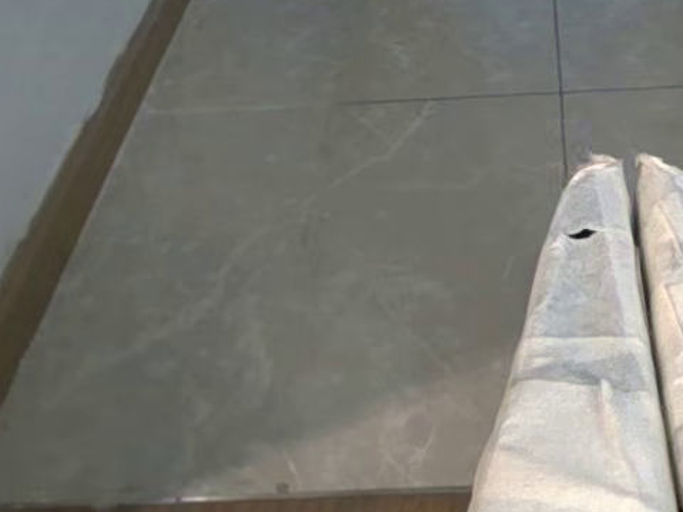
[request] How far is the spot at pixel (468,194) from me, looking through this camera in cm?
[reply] 114.4 centimeters
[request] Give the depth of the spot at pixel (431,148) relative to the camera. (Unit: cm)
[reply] 121.5 centimeters
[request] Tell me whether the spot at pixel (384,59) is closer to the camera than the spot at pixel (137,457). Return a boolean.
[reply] False
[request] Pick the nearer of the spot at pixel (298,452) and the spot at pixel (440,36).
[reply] The spot at pixel (298,452)
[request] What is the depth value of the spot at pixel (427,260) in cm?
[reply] 107.3 centimeters
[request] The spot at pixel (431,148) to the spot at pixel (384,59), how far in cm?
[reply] 23.4 centimeters
